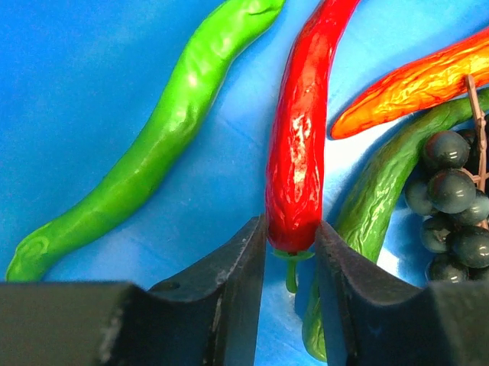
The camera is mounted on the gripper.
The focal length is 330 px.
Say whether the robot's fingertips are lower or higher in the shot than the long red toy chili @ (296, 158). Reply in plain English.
In the shot, the robot's fingertips appear lower than the long red toy chili @ (296, 158).

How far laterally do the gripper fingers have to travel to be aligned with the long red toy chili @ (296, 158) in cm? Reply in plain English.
It's 0.3 cm to the right.

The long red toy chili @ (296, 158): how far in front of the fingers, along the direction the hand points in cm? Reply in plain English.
1.5 cm in the pointing direction.

